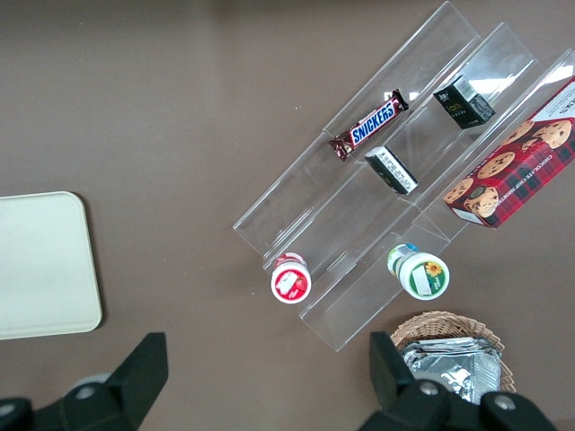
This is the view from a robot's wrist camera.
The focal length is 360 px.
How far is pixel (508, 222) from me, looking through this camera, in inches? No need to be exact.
Close to 25 inches.
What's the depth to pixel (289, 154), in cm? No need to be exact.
61 centimeters, roughly.
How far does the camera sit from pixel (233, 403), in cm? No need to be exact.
The camera is 66 centimeters from pixel (233, 403).
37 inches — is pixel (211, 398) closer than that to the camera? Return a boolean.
True
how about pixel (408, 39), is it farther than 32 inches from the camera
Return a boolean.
False
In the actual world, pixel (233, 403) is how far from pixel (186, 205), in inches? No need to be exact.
Approximately 15 inches.
